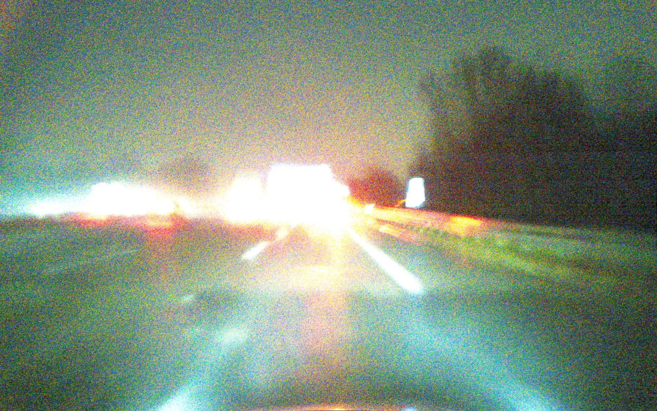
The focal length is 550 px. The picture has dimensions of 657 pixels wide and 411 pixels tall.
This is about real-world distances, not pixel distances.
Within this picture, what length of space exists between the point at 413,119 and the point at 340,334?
33.3m

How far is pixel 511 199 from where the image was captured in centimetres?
2624

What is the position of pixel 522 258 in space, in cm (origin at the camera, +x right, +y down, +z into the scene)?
(475, 136, 1395)

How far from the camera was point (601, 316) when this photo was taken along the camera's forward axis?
7812 millimetres

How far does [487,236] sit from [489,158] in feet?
41.2

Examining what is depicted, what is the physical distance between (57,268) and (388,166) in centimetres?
2874

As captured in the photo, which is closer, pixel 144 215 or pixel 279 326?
pixel 279 326

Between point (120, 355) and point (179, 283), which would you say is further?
point (179, 283)

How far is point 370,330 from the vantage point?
693 cm

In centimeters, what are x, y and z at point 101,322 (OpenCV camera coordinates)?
(-298, 146, 708)

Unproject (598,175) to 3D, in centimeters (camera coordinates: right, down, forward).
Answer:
(955, -93, 1991)

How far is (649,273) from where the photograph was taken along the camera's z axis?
9.51m

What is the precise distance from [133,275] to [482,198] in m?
21.2

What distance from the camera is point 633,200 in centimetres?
1998

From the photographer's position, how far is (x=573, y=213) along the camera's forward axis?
22114 mm

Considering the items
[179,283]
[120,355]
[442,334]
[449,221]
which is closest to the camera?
[120,355]

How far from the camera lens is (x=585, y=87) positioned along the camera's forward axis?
20261 mm

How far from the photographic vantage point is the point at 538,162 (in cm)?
2375

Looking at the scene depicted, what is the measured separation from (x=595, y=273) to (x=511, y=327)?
14.4ft

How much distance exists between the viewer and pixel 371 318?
7.49 metres

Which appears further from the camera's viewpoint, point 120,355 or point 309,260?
point 309,260

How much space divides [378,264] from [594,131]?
10926 mm

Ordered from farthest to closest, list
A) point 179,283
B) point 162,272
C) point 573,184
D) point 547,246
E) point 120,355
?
point 573,184
point 547,246
point 162,272
point 179,283
point 120,355
